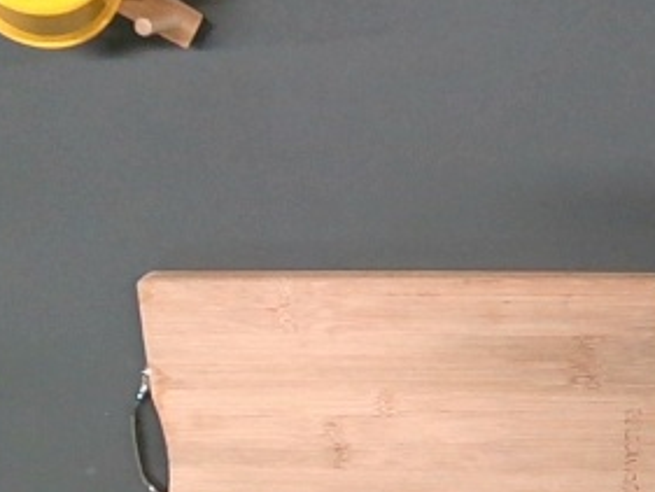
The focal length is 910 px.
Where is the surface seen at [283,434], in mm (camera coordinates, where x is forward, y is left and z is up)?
(587, 27, -121)

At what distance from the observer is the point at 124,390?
61.4cm

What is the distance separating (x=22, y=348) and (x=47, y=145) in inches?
5.41

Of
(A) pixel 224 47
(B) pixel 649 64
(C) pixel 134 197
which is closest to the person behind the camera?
(B) pixel 649 64

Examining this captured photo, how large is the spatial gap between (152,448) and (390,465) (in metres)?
0.161

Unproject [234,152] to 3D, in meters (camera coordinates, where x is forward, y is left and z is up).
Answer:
(0.554, 0.053, 0.055)

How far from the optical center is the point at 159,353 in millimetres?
588

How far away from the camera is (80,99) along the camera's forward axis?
1.848 feet

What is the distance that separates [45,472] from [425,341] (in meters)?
0.283

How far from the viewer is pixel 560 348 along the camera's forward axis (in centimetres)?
53.3

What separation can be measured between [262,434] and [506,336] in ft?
0.562

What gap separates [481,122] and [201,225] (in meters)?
0.182

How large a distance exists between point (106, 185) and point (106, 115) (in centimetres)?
4.3

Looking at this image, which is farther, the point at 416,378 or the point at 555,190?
the point at 416,378

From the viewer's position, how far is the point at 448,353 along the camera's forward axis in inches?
21.55

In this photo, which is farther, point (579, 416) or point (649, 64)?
point (579, 416)

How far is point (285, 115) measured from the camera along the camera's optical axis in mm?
541

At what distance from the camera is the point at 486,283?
53.3 cm

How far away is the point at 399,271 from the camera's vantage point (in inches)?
21.74

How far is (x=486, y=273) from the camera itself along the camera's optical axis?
1.769 ft

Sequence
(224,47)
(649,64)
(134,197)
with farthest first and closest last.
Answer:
(134,197)
(224,47)
(649,64)

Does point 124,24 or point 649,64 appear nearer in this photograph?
point 649,64

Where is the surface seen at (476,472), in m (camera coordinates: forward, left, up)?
(0.566, -0.095, -0.144)
